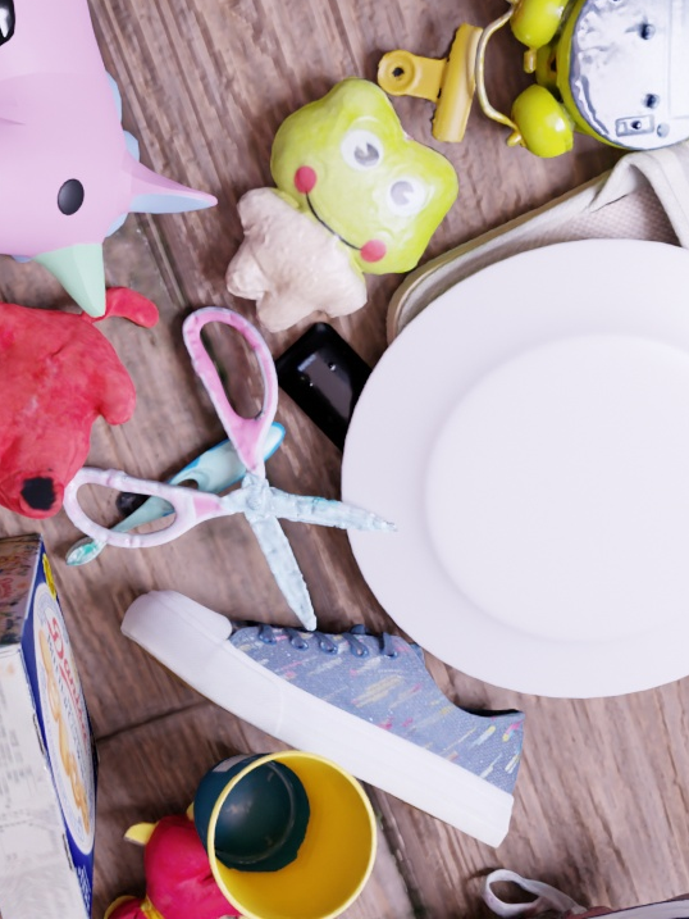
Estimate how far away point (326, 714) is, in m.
0.578
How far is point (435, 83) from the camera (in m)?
0.526
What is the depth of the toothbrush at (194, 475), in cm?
60.9
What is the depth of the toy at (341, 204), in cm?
55.8
